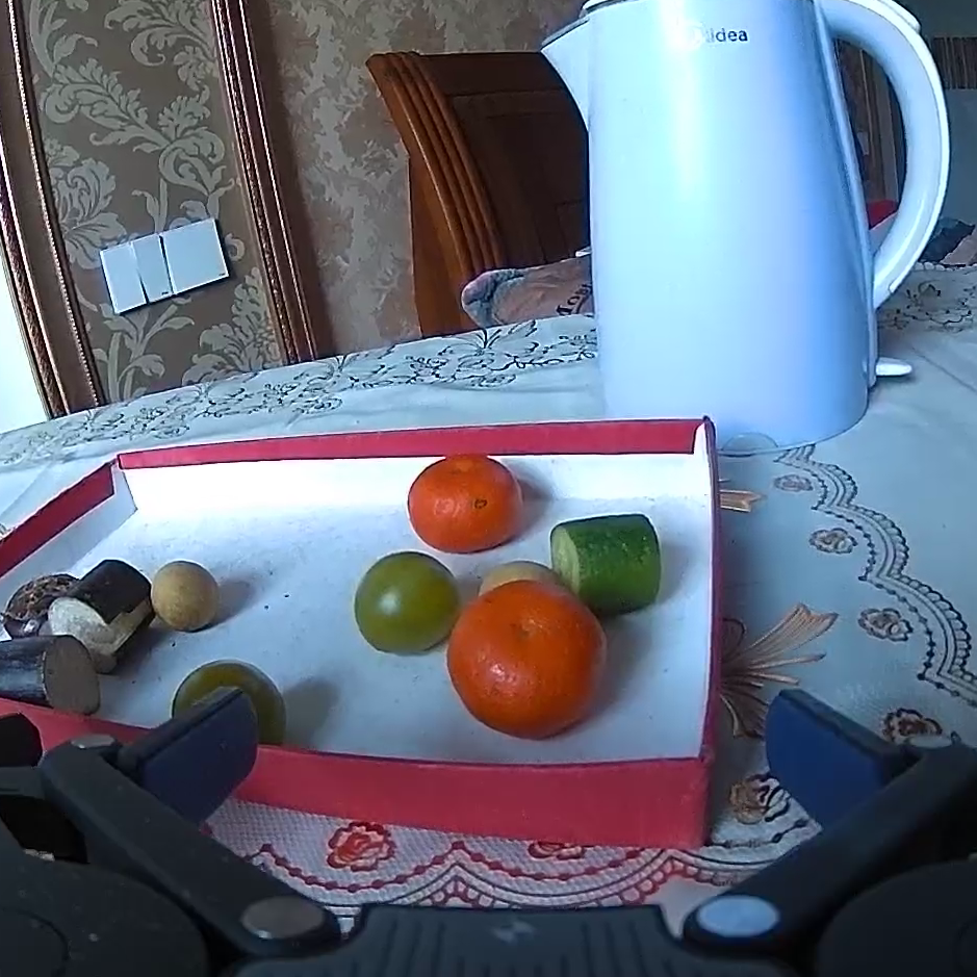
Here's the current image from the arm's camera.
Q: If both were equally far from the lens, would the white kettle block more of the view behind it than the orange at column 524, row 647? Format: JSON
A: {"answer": "yes"}
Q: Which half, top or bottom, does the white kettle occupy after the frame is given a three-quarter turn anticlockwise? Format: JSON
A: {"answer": "bottom"}
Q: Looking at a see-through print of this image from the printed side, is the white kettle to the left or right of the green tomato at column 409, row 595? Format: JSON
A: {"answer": "right"}
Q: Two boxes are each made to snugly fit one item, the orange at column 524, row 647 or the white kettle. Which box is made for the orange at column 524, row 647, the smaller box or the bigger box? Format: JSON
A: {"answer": "the smaller box"}
